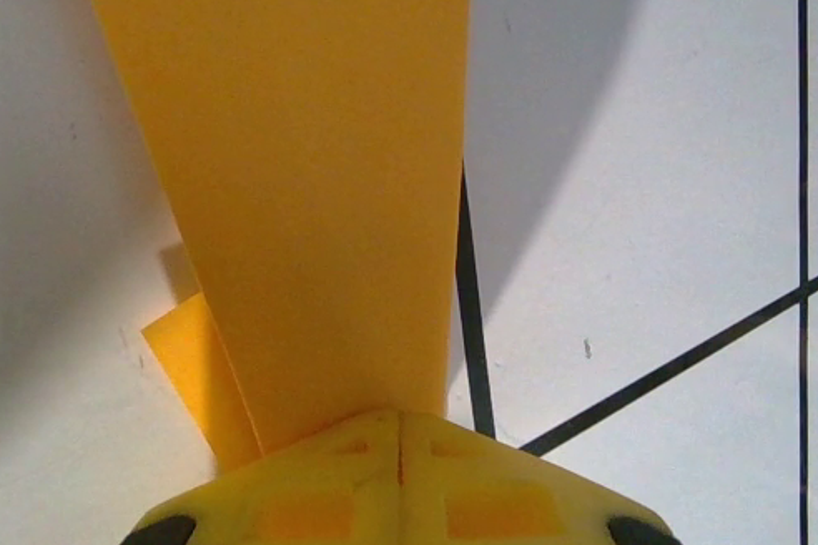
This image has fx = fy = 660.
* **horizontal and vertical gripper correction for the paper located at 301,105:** 1 centimetre to the left, 5 centimetres up
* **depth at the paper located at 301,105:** 7 centimetres
